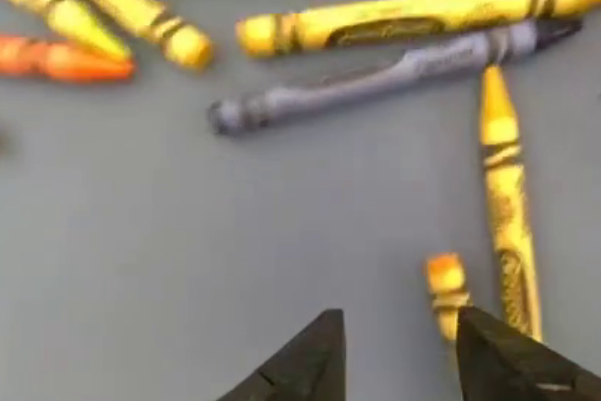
Question: In the camera frame, which vertical direction should the end effector take to move toward the blue-grey crayon at (x=483, y=48): up or down?
Answer: up

Question: What horizontal direction, left or right, takes the blue-grey crayon at (x=483, y=48) to the yellow crayon at (x=146, y=18) in this picture?
Answer: left

